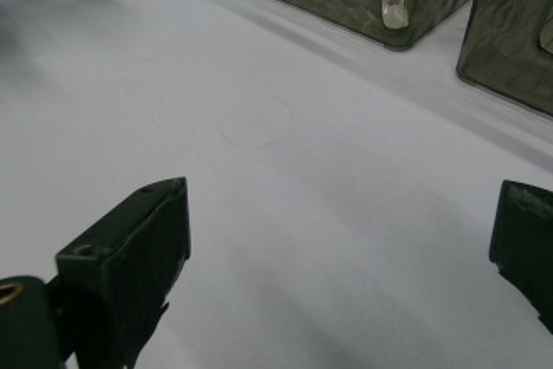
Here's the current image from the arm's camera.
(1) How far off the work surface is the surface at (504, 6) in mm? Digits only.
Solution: 45
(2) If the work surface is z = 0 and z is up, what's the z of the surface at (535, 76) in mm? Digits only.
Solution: 19
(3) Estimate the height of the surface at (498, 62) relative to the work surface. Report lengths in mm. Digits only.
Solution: 18
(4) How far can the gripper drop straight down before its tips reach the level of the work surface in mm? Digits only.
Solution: 44
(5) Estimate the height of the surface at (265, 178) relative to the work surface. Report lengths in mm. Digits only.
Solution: 0
